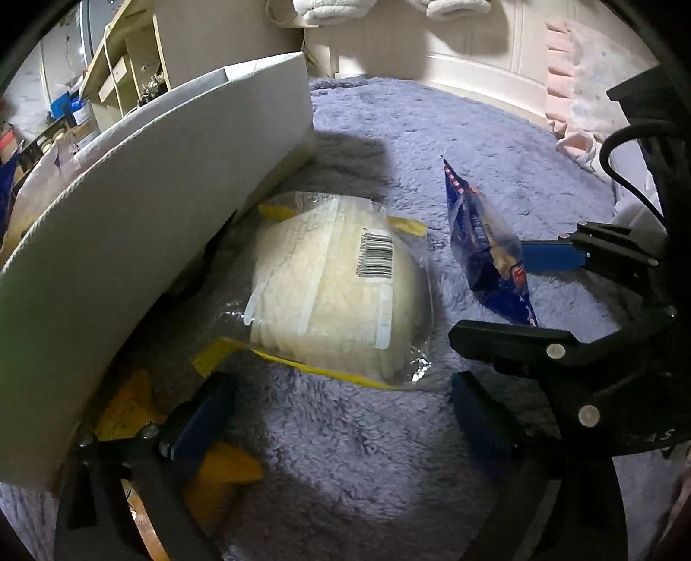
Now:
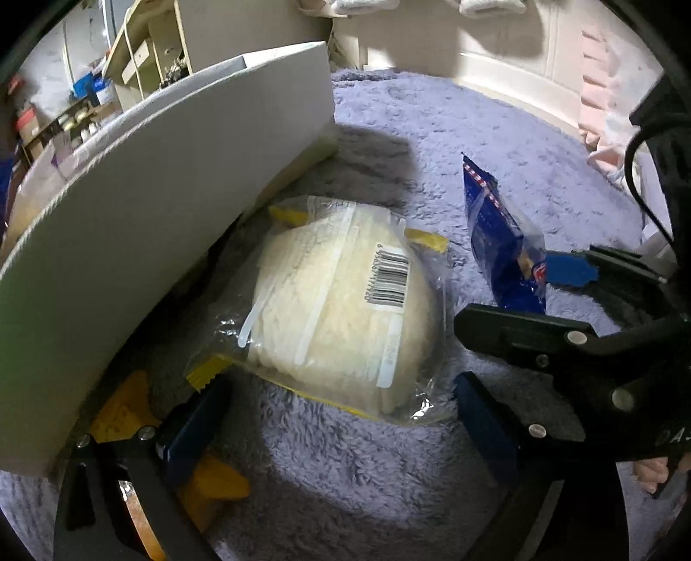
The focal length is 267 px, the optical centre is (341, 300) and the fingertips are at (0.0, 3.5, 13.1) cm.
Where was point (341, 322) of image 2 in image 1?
[337, 294]
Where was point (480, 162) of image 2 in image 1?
[451, 157]
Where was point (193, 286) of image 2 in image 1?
[190, 285]
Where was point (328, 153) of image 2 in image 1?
[309, 158]
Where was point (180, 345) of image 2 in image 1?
[180, 340]
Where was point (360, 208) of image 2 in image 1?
[344, 199]
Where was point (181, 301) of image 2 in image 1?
[179, 299]
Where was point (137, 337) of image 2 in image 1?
[137, 335]
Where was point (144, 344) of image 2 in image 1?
[144, 343]
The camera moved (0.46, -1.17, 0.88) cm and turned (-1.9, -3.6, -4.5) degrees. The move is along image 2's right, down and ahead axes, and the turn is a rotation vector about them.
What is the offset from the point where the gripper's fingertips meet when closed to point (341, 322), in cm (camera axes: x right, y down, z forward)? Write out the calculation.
Match in image 1: (337, 294)
Lens distortion: small
Without the rotation = (337, 294) rotated by (1.9, 3.6, 4.5) degrees = (355, 285)
Disparity in y = 285 − 322 = -37 px
Pixels from centre = 285 − 300 = -15 px
Depth = (focal length × move down − pixels from centre × move ahead) / disparity = (267 × (-1.17) − (-15) × 0.88) / (-37) = (-312.39 − (-13.2)) / (-37) = -299.19 / (-37) = 8.1 cm
Right of the camera = (x − centre x) × depth / focal length = (341 − 341) × 8.1 / 267 = 0.0 cm
Down from the camera = (y − centre y) × depth / focal length = (322 − 300) × 8.1 / 267 = 0.7 cm
From the fingertips = (right, down, depth) − fingertips = (0.0, 0.7, 8.1) − (0.0, 3.5, 13.1) = (0.0, -2.8, -5.0) cm
Between the fingers? no
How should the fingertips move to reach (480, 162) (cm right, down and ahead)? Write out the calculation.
Match in image 1: (451, 157)
Lens distortion: too large to triangulate
Depth by eye ≈ 19.2 cm
Right of the camera ≈ 12.5 cm
Down from the camera ≈ -12.4 cm
From the fingertips = (right, down, depth) − fingertips = (12.5, -12.4, 19.2) − (0.0, 3.5, 13.1) = (12.5, -15.9, 6.1) cm
Between the fingers? no
